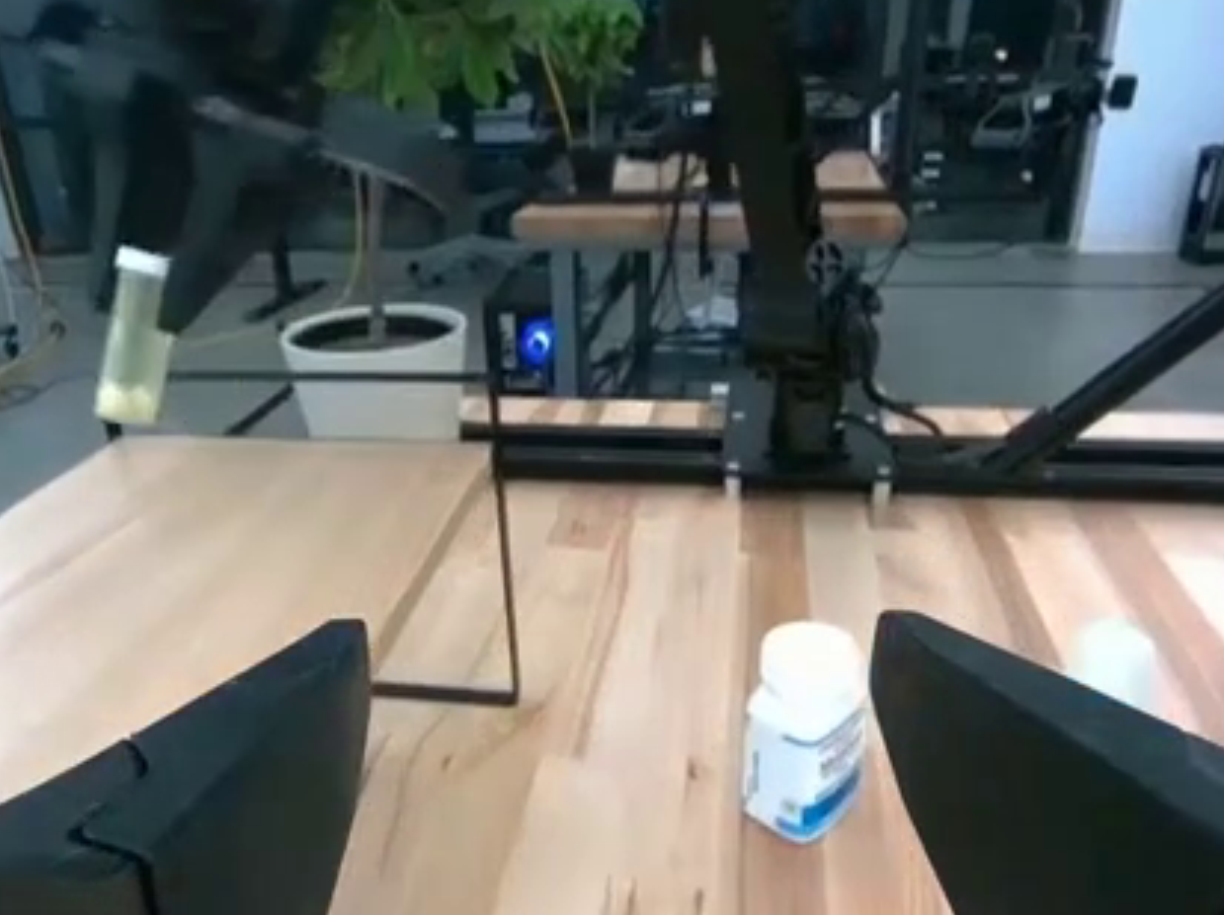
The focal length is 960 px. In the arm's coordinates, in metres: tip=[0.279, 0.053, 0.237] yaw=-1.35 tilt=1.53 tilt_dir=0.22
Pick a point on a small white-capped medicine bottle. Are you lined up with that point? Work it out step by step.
Small white-capped medicine bottle: at (807, 700)
Spot straight below the gripper: below the image
Gap right in the image ~ 0.094 m
Gap up in the image ~ 0.234 m
Image right, in the arm's axes = (cos(yaw), sin(yaw)) = (cos(-1.35), sin(-1.35)) = (0.219, -0.976)
Image up, in the arm's axes = (-sin(yaw), cos(yaw)) = (0.976, 0.219)
Move = gap right * image right + gap up * image up = 0.094 * (0.219, -0.976) + 0.234 * (0.976, 0.219) = (0.249, -0.040) m
New position = tip + move = (0.279, 0.053) + (0.249, -0.040) = (0.528, 0.013) m
Length of the move = sqrt(0.249**2 + (-0.040)**2) = 0.252 m
Lined up (within 0.02 m)? 0.252 >= 0.02, so no
